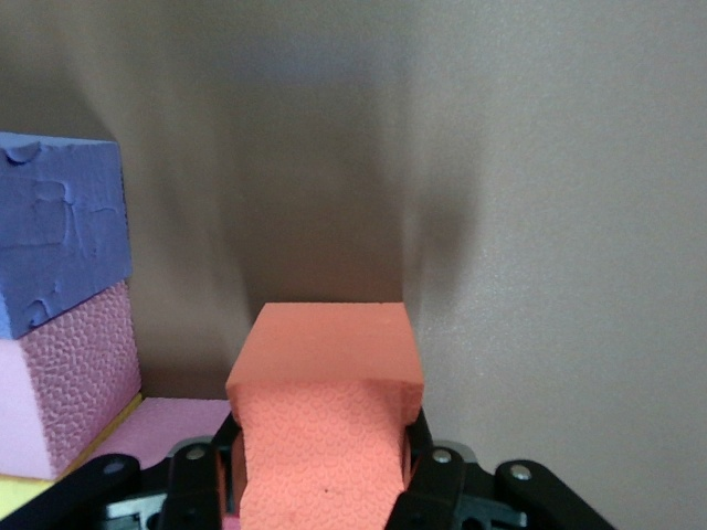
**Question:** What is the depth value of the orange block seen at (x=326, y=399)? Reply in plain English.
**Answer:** Around 12.8 cm.

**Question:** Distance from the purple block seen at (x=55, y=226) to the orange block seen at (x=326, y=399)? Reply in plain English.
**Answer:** Around 11.2 cm.

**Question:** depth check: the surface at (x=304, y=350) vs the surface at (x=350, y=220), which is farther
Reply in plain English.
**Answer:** The more distant is the surface at (x=350, y=220).

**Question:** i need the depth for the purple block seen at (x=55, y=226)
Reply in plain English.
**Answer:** About 14.8 cm.

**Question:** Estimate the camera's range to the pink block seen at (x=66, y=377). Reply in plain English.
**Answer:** 16.0 cm or so.

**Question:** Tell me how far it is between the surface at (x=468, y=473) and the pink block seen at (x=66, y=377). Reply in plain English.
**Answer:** ~14.7 cm

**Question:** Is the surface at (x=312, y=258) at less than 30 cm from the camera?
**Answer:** Yes.

